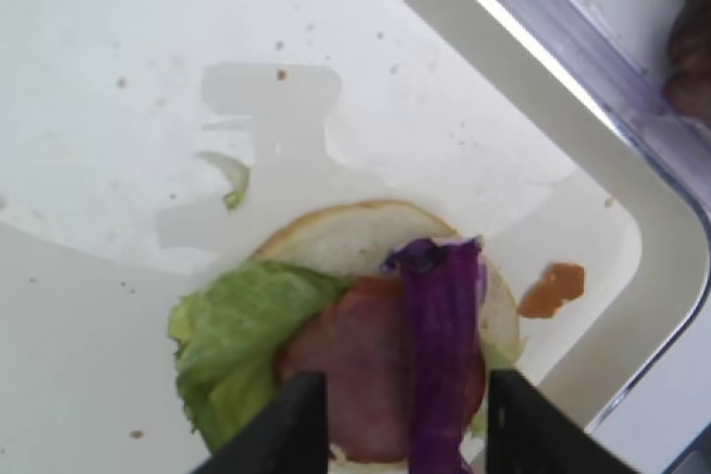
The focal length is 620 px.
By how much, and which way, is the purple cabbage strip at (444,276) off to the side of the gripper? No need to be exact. 1 cm to the right
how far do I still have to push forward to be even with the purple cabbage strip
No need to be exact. 5 cm
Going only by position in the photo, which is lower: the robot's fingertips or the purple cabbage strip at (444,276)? the robot's fingertips
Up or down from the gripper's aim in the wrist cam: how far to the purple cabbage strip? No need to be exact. 1 cm up
